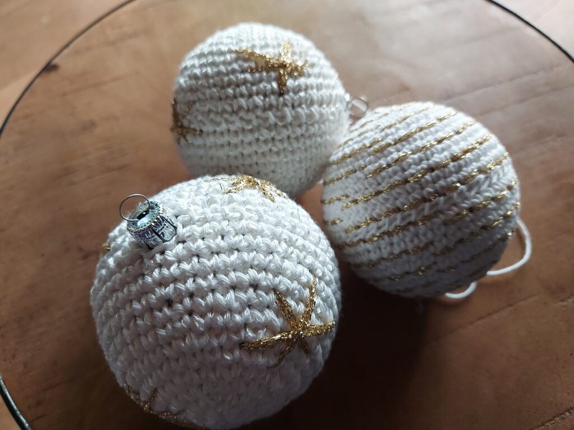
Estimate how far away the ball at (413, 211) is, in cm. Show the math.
Opposite edges: (322, 200), (520, 200)
True size ≈ 7.7 cm
Size in the image = 520 − 322 = 198 px
Focal length ≈ 400 px
Depth = focal length × true size / size in the image = 400 × 7.7 / 198 = 15.6 cm
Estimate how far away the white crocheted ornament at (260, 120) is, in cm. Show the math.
Opposite edges: (171, 109), (347, 109)
True size ≈ 7.4 cm
Size in the image = 347 − 171 = 176 px
Depth = focal length × true size / size in the image = 400 × 7.4 / 176 = 16.8 cm
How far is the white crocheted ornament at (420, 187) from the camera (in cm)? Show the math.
Opposite edges: (322, 199), (520, 199)
True size ≈ 7.6 cm
Size in the image = 520 − 322 = 198 px
Depth = focal length × true size / size in the image = 400 × 7.6 / 198 = 15.4 cm
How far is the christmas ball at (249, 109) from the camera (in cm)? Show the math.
Opposite edges: (171, 112), (347, 112)
True size ≈ 7.5 cm
Size in the image = 347 − 171 = 176 px
Depth = focal length × true size / size in the image = 400 × 7.5 / 176 = 17.0 cm
